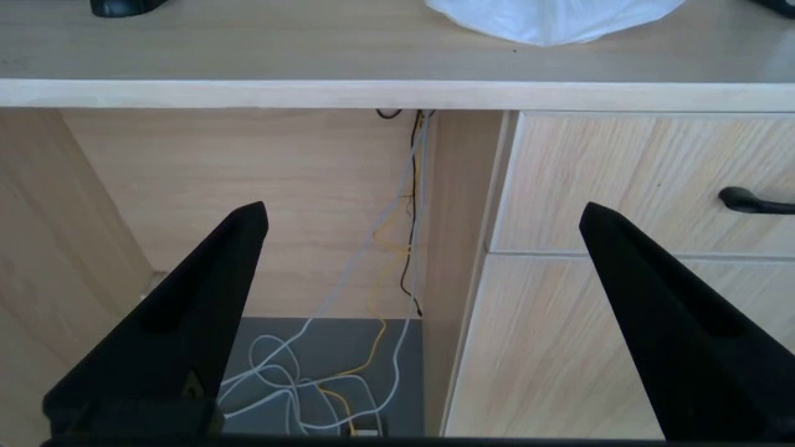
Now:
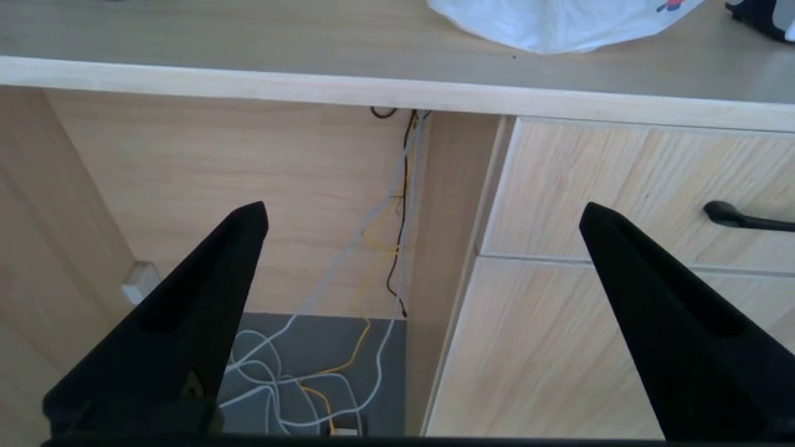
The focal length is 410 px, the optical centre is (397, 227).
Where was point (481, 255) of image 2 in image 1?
[491, 252]
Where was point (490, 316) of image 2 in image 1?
[503, 313]
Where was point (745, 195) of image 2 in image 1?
[763, 179]
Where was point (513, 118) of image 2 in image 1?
[516, 113]
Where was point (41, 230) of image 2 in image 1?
[61, 244]
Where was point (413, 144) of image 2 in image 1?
[419, 143]
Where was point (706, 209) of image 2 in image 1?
[721, 195]
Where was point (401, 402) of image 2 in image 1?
[420, 402]
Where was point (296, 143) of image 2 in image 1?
[304, 148]
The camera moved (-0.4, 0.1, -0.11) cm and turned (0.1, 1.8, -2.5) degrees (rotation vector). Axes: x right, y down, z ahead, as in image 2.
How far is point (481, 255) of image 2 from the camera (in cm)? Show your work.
Same point in image 1: (491, 252)
Lens distortion: small
Without the rotation = (491, 252) rotated by (-0.1, -1.8, 2.5) degrees = (476, 256)
Disparity in x = 476 - 481 = -5 px, too small to triangulate
Estimated depth ≈ 31.8 cm
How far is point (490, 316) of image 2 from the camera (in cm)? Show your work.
Same point in image 1: (503, 313)
Lens distortion: small
Without the rotation = (503, 313) rotated by (-0.1, -1.8, 2.5) degrees = (486, 317)
Disparity in x = 486 - 490 = -4 px, too small to triangulate
Estimated depth ≈ 37.2 cm
